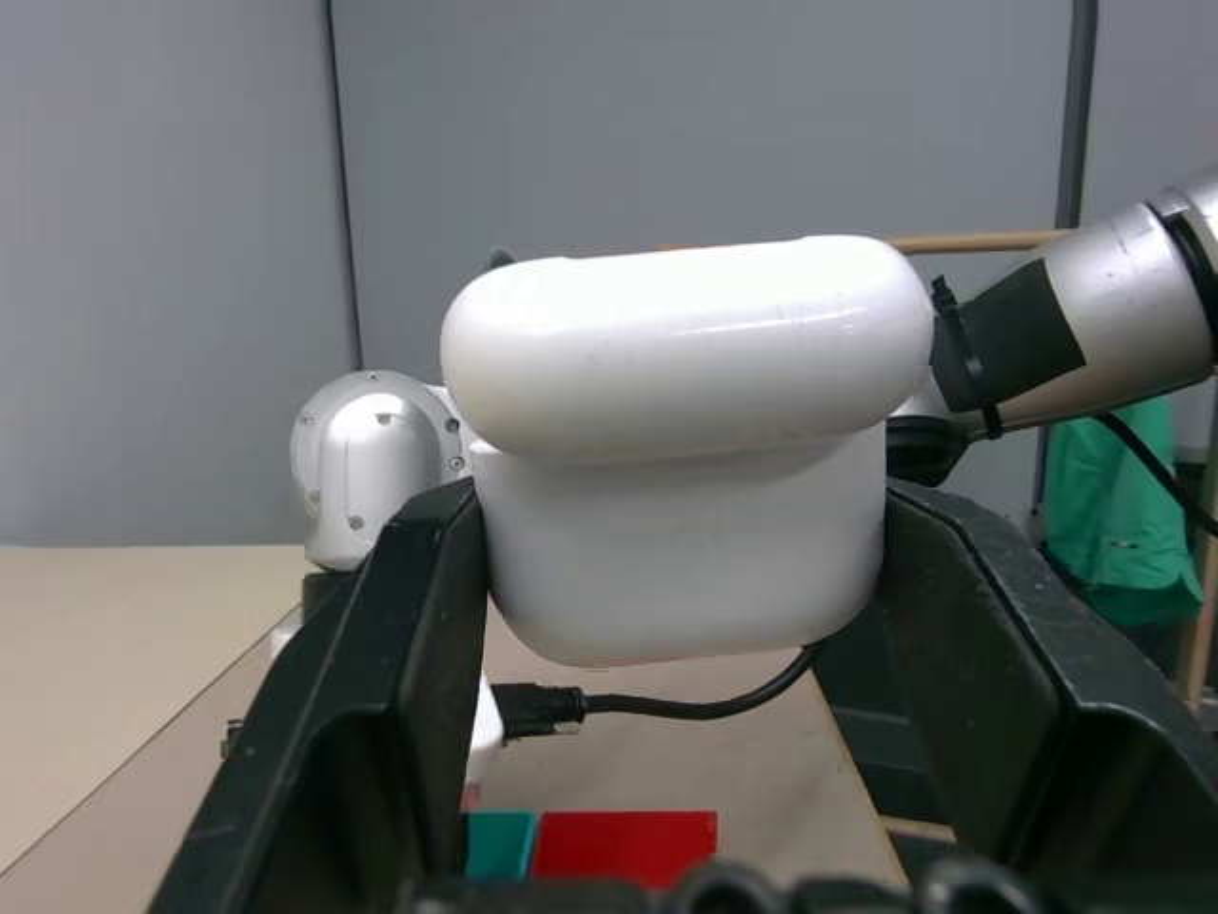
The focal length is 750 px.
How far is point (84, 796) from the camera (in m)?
0.35
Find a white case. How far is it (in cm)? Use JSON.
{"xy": [684, 448], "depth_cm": 8.1}
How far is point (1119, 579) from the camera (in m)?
0.94
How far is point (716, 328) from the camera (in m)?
0.07
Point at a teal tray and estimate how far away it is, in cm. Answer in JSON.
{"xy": [501, 838], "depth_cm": 29.5}
